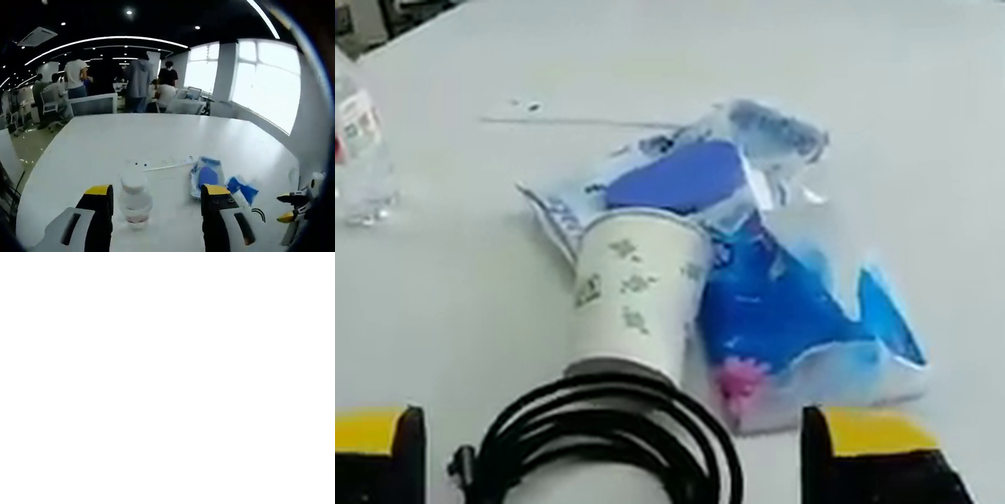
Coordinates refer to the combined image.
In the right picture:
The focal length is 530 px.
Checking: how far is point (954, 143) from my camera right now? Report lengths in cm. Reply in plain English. In camera coordinates, point (954, 143) has a depth of 42.4 centimeters.
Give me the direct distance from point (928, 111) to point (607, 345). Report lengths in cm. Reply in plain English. In the real scene, point (928, 111) and point (607, 345) are separated by 41.7 centimeters, point to point.
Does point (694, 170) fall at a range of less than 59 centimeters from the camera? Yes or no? yes
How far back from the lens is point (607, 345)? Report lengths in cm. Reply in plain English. The depth of point (607, 345) is 22.3 centimeters.
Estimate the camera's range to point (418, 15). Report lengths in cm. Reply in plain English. The distance from the camera to point (418, 15) is 273.5 centimeters.
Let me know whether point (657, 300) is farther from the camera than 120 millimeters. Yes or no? yes
